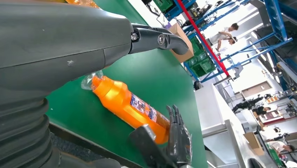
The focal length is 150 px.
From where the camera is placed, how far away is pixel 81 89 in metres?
0.353

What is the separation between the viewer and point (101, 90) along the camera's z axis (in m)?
0.346
